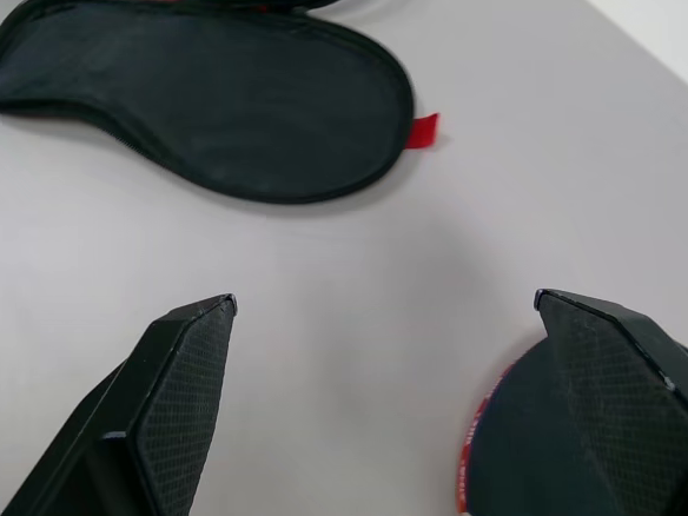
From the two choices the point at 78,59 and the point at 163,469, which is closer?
the point at 163,469

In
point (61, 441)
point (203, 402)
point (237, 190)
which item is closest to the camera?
point (61, 441)

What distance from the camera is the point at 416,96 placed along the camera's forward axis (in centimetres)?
32.4

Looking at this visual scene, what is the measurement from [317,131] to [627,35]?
0.32 metres

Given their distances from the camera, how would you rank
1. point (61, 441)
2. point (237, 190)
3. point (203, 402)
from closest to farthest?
point (61, 441), point (203, 402), point (237, 190)

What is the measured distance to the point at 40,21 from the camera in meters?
0.29

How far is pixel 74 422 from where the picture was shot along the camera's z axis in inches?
2.39

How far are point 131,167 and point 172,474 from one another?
0.752 feet

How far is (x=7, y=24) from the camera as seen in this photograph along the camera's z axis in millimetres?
282

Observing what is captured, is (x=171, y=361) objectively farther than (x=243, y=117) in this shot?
No

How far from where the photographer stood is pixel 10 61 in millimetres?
274

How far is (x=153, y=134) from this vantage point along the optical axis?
25.9 cm

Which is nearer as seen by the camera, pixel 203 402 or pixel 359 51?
pixel 203 402

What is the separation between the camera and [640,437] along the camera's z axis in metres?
0.07

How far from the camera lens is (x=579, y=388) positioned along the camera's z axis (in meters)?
0.09

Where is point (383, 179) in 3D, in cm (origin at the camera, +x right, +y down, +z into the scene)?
(2.4, -4.7, 28.3)

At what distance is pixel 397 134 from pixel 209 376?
234mm

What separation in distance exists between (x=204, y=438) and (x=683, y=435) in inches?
2.90

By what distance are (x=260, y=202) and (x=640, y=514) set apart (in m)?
0.22

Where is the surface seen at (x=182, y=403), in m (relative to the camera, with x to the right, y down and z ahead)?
(-0.025, 0.023, 0.072)

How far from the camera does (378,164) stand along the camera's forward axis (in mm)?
277

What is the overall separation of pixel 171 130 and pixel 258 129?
4.9 centimetres

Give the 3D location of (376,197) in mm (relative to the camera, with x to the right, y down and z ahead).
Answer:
(19, -36, 276)
